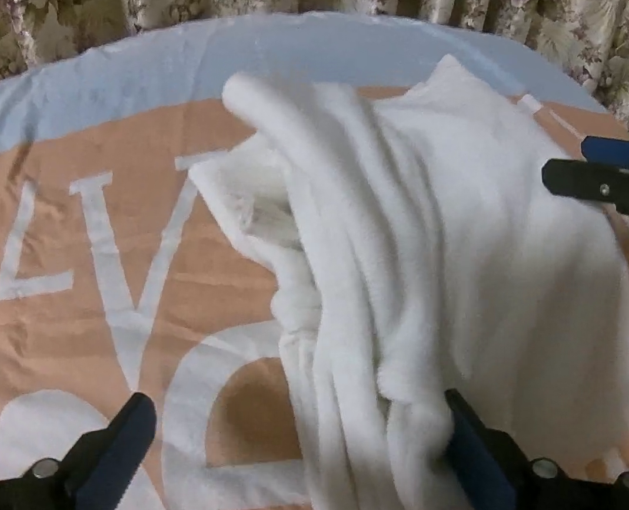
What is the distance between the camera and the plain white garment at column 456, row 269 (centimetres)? Roughly 13.4 centimetres.
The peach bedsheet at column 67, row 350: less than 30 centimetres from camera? Yes.
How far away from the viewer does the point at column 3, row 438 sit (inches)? Roughly 4.2 inches.
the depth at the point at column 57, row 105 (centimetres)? Roughly 28.3 centimetres.
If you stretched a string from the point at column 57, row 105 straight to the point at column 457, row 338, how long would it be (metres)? Roughly 0.403 metres.
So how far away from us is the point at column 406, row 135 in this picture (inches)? Roughly 7.3 inches.
